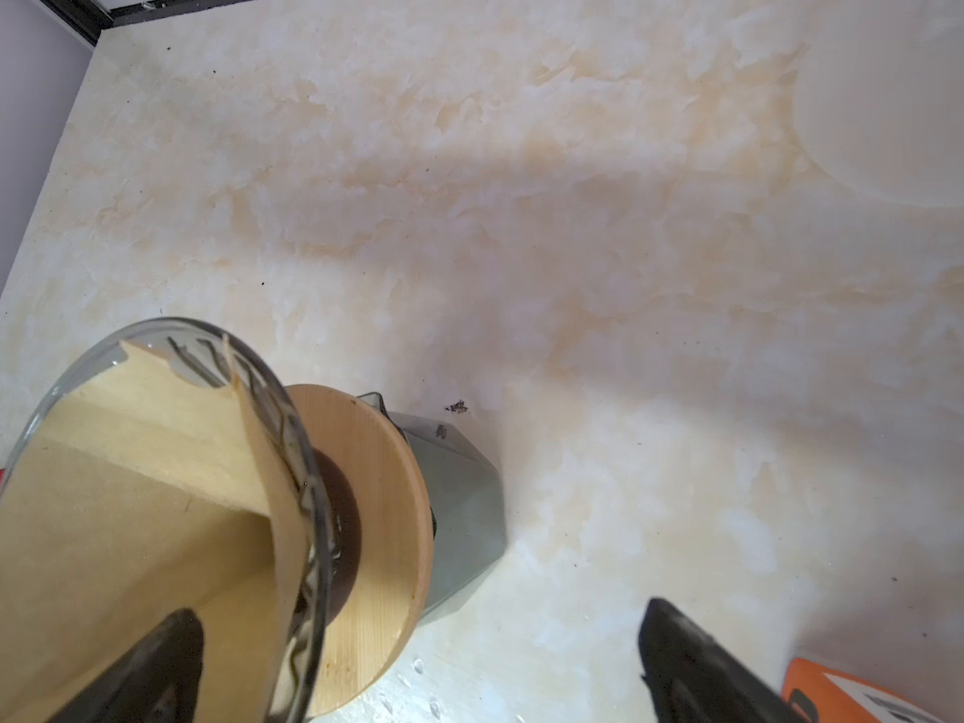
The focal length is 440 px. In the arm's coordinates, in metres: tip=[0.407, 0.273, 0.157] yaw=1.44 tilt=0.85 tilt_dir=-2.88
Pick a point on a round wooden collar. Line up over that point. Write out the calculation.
Round wooden collar: pixel (368, 466)
Where the gripper would land: (530, 565)
Offset right in the image ≈ -0.031 m
Offset up in the image ≈ 0.036 m
Image right, in the arm's axes = (cos(yaw), sin(yaw)) = (cos(1.44), sin(1.44)) = (0.130, 0.991)
Image up, in the arm's axes = (-sin(yaw), cos(yaw)) = (-0.991, 0.130)
Move = offset right × image right + offset up × image up = -0.031 × (0.130, 0.991) + 0.036 × (-0.991, 0.130) = (-0.040, -0.026) m
Goal = tip + move = (0.407, 0.273) + (-0.040, -0.026) = (0.367, 0.247) m
Distance to move = √((-0.040)² + (-0.026)²) = 0.048 m
Lined up before the move (within 0.02 m)? 0.048 ≥ 0.02, so no
